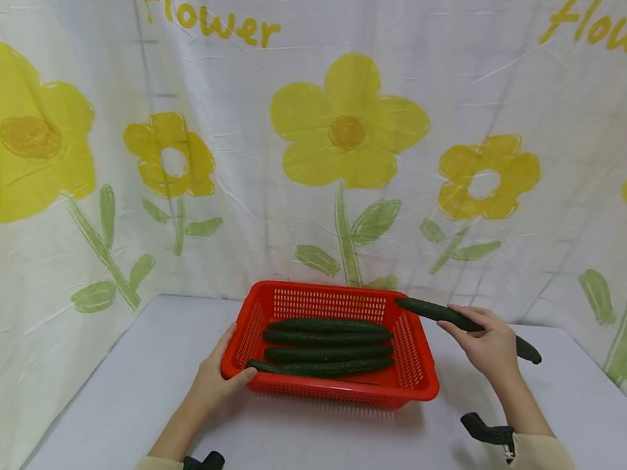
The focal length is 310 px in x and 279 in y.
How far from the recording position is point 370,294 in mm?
702

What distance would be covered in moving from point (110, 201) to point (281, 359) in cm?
47.9

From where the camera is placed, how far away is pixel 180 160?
1.877ft

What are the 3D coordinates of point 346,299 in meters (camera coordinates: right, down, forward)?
(0.072, 0.159, 0.694)

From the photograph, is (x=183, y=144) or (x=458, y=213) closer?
(x=183, y=144)

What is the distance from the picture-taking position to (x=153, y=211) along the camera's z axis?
625mm

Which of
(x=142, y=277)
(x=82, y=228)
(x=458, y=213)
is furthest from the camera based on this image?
(x=142, y=277)

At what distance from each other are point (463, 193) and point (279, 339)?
1.580 feet

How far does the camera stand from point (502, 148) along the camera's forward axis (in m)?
0.56

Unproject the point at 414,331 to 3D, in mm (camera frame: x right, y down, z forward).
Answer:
(188, 200, 590)

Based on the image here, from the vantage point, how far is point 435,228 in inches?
25.56

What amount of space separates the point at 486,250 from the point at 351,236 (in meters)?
0.28

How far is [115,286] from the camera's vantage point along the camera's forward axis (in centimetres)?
57.9

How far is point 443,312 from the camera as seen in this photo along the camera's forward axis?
21.83 inches

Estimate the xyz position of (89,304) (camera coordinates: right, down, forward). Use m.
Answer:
(-0.383, 0.131, 0.502)

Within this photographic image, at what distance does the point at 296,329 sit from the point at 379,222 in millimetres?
306

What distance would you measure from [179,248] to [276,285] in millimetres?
237

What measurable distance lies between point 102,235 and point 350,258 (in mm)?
504

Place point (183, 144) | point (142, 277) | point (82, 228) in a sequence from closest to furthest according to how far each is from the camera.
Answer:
point (82, 228), point (183, 144), point (142, 277)

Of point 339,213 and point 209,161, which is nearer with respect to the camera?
point 209,161

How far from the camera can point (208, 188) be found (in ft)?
1.98

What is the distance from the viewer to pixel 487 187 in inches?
23.42

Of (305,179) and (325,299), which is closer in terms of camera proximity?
(305,179)
